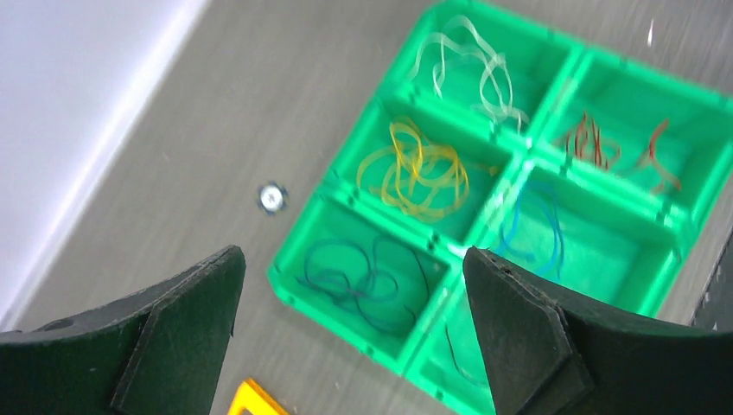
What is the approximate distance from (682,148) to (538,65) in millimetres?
179

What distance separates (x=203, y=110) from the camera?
0.504 m

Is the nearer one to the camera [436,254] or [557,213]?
[436,254]

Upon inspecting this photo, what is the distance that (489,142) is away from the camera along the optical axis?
35.8 cm

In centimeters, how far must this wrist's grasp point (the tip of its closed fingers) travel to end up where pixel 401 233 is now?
20.9

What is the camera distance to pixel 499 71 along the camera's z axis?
1.443 ft

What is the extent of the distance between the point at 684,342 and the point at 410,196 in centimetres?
38.4

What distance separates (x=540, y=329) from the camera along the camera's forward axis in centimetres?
8.9

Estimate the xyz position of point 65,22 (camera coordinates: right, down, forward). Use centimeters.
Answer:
(-34.4, -21.1, 42.2)

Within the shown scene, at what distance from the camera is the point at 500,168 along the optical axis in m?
0.395

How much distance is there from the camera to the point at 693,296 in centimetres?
37.8

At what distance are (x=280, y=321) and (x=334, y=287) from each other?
7.8 cm

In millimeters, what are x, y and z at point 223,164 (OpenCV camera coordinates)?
(-186, -57, 486)

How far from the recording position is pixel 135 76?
0.521 metres

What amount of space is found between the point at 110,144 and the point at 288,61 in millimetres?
277

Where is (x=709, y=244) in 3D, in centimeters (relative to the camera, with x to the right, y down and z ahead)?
(35.6, 3.7, 38.4)

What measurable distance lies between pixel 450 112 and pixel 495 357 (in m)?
0.292

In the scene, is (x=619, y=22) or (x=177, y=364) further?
(x=619, y=22)

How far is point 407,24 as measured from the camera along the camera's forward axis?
1.570 feet

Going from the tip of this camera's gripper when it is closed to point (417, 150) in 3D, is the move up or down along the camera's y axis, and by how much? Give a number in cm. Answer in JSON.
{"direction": "up", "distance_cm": 8.5}

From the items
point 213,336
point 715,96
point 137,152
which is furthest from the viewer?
point 137,152

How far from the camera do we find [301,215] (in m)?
0.420

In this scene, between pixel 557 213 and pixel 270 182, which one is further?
pixel 270 182

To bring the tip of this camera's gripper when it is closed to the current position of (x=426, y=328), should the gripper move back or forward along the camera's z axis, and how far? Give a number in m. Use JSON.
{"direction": "forward", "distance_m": 0.187}

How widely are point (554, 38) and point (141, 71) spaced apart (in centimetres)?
53.0

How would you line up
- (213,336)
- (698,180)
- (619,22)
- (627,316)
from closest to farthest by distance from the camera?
1. (627,316)
2. (213,336)
3. (698,180)
4. (619,22)

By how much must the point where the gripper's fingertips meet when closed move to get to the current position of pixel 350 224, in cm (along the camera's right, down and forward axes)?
(-1.6, 0.1, 29.3)
